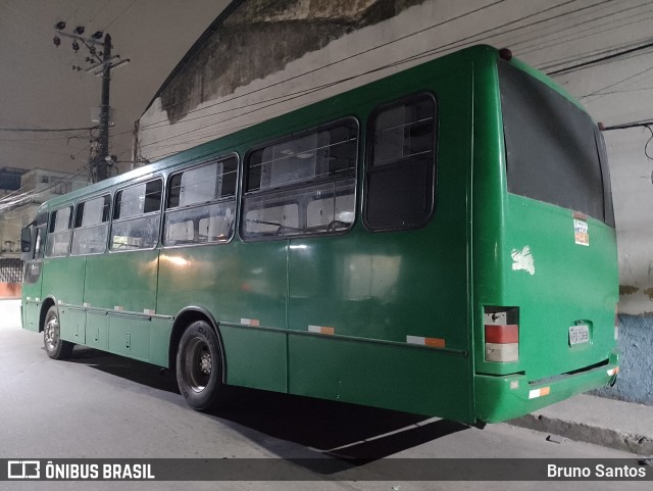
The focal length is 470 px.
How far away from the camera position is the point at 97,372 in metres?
7.91

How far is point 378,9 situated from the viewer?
10.3 metres

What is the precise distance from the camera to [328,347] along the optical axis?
13.2 ft

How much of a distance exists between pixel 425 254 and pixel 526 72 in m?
1.69

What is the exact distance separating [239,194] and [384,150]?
1.95 m

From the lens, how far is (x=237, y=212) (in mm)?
5141

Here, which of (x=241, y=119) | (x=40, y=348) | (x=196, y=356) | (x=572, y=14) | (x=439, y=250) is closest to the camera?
(x=439, y=250)

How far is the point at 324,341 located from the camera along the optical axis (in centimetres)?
404

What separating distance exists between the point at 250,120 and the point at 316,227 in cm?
1062

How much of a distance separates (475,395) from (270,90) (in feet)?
39.3

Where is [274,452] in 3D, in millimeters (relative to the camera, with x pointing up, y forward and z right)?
(-1897, 4328, -472)

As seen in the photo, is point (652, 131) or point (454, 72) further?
point (652, 131)

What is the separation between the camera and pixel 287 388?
4.38 m

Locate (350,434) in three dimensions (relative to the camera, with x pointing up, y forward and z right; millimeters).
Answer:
(-1948, 4879, 248)

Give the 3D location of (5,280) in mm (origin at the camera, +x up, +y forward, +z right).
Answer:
(-2383, 32469, -22043)

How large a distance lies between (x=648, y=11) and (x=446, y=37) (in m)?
3.54

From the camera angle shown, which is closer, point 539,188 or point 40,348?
point 539,188

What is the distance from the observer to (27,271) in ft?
34.2

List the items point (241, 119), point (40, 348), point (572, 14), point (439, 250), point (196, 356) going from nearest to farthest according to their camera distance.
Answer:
point (439, 250), point (196, 356), point (572, 14), point (40, 348), point (241, 119)

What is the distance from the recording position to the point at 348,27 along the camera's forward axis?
1112 centimetres

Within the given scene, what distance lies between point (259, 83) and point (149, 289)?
932 cm

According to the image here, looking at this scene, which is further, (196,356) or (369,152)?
(196,356)

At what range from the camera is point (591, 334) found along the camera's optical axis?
13.1 feet
